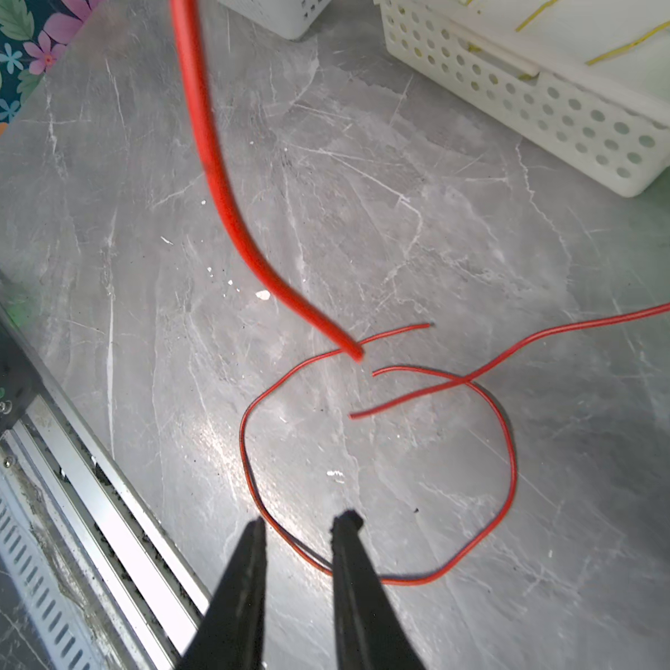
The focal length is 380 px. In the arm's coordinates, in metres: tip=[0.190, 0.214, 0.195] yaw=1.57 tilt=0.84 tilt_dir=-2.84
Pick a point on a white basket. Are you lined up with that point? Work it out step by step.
White basket: pixel (618, 145)
Where the gripper would land if it went straight down: (374, 491)
Offset right in the image ≈ 0.165 m
Offset up in the image ≈ 0.190 m
Image right, in the arm's axes = (cos(yaw), sin(yaw)) = (cos(1.57), sin(1.57)) = (0.001, 1.000)
Image up, in the arm's axes = (-sin(yaw), cos(yaw)) = (-1.000, 0.001)
Move = offset right * image right + offset up * image up = 0.165 * (0.001, 1.000) + 0.190 * (-1.000, 0.001) = (-0.190, 0.165) m
Target = tip + move = (0.190, 0.214) + (-0.190, 0.165) = (0.000, 0.379) m
Length of the move = sqrt((-0.190)^2 + 0.165^2) = 0.252 m
Lined up (within 0.02 m)? 0.252 >= 0.02, so no
